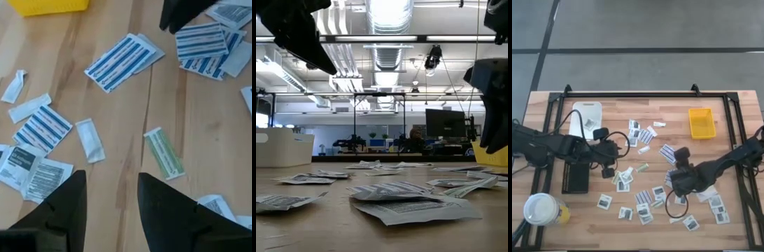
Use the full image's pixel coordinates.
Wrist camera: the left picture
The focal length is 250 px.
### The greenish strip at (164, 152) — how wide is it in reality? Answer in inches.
0.8 in

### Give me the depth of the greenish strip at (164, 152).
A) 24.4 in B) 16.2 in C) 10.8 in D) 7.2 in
C

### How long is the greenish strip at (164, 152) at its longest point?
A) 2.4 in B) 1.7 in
A

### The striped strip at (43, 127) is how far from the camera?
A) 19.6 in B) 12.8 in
B

